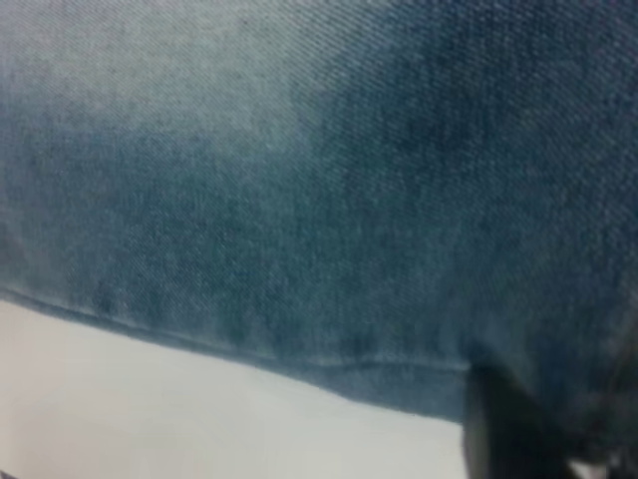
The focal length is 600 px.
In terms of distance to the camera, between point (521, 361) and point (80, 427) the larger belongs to point (80, 427).
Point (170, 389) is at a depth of 0.203 m.
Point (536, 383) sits 0.125 m from the camera.
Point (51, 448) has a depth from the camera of 0.253 m.
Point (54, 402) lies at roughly 0.244 m from the camera.
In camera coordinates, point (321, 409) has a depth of 0.169 m.
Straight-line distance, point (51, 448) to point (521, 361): 0.207 m.
